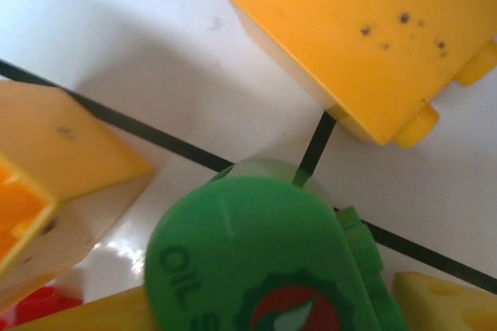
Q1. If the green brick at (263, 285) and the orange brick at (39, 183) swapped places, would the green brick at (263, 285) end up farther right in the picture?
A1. No

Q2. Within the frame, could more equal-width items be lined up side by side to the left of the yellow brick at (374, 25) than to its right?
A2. Yes

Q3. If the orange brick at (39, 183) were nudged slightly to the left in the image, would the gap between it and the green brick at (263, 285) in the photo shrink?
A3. No

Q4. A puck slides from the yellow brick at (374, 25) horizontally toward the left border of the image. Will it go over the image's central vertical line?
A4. Yes

